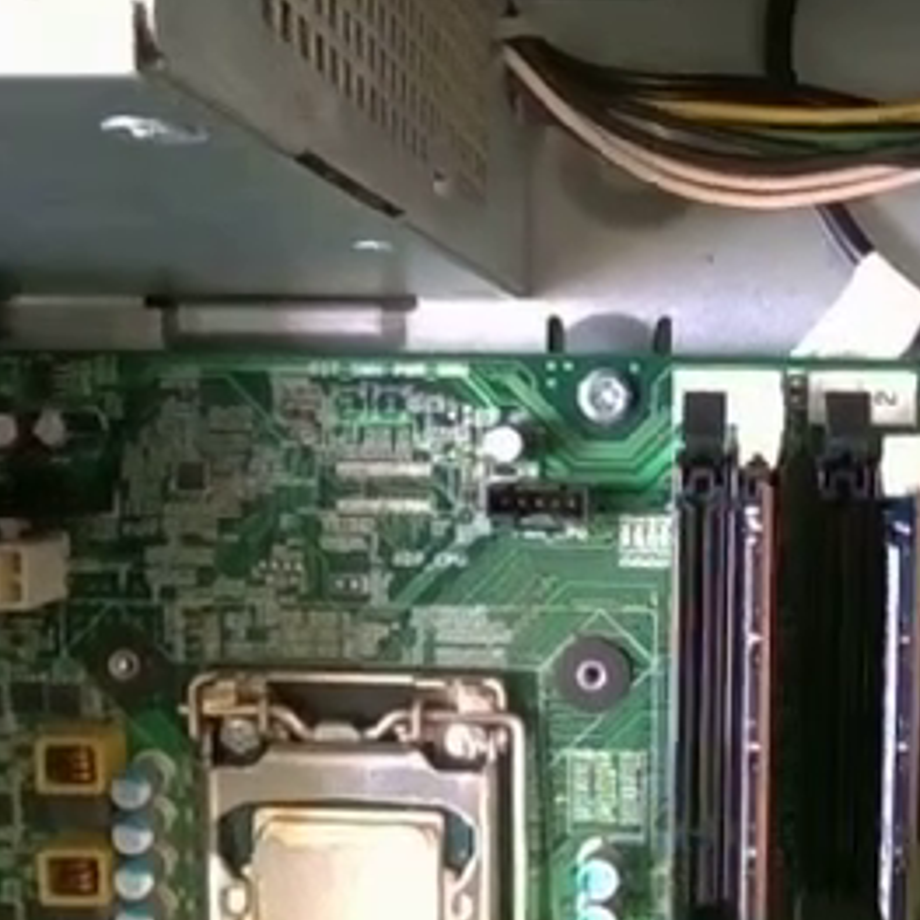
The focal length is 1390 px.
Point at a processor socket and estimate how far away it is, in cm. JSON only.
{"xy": [358, 799], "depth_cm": 21.6}
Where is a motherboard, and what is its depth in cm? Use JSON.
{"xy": [85, 746], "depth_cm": 21.6}
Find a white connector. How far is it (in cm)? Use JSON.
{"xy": [1, 571], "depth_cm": 20.8}
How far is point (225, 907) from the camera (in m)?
0.218
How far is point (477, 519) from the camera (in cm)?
21.6
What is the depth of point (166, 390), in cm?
21.6
